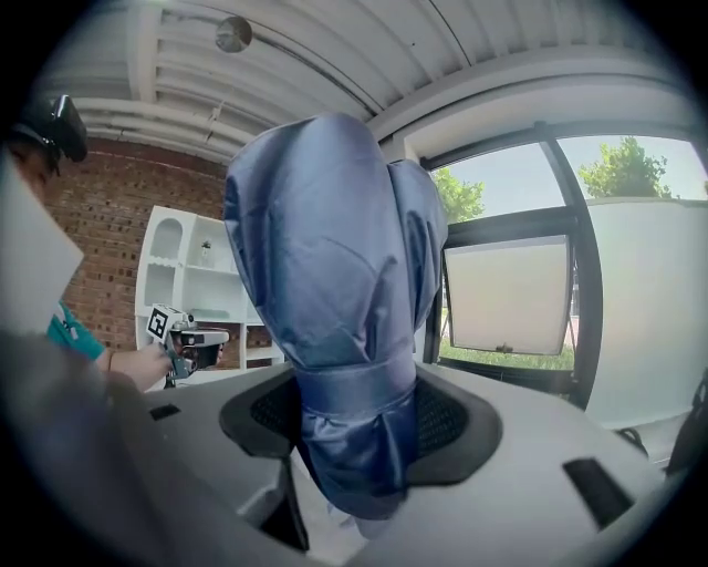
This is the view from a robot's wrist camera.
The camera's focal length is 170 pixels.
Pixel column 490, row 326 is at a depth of 93.7 centimeters.
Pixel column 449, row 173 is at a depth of 107.4 centimeters.
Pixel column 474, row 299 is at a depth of 100.2 centimeters.
